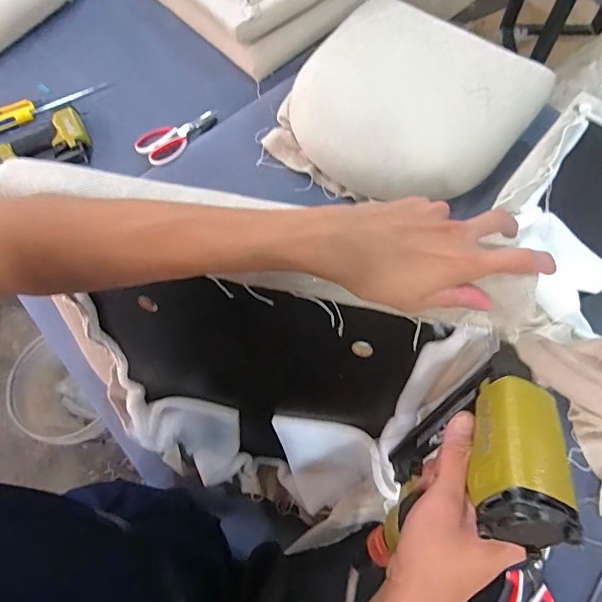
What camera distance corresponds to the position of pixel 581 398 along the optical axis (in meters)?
0.66

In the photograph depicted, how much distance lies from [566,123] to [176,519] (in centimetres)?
83.1

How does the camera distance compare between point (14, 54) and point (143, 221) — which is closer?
point (143, 221)

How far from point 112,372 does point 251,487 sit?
0.26m

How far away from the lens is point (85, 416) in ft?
4.63

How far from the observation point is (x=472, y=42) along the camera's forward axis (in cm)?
91.5

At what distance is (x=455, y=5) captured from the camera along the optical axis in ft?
7.28

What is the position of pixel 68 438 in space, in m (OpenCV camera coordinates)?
(-0.574, 0.343, 1.159)

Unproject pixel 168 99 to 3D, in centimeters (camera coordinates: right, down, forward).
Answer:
(-29.8, -45.9, 102.9)

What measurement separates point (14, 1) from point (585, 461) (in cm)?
170.9

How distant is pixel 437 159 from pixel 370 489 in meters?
0.59

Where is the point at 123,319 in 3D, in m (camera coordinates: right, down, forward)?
(-0.245, 0.026, 0.639)

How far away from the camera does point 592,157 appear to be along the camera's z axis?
2.294 ft

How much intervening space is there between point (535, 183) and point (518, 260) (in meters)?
0.46

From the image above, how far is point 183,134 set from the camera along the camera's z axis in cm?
98.1

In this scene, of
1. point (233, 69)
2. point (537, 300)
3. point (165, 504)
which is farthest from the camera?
point (233, 69)

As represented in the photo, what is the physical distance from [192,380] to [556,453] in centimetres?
51.1

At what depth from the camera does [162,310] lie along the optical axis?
65.7cm

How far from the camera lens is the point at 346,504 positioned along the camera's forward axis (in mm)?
563

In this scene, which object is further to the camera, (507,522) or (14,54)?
(14,54)

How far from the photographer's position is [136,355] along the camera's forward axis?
2.132 ft

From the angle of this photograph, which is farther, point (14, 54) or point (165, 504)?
point (14, 54)

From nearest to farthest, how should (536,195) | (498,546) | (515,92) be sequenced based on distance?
(498,546), (536,195), (515,92)
